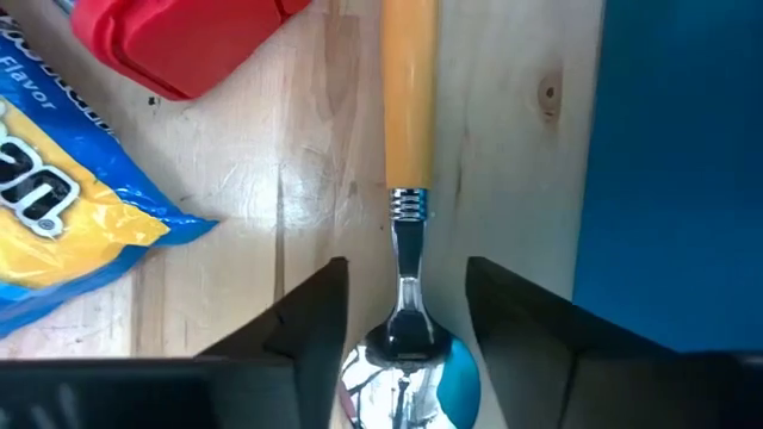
The separation between the fingertips and the yellow handle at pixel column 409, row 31 measures 6.4 cm.
The gap between the jaw tips and the yellow-handled spoon is about 2.9 cm.
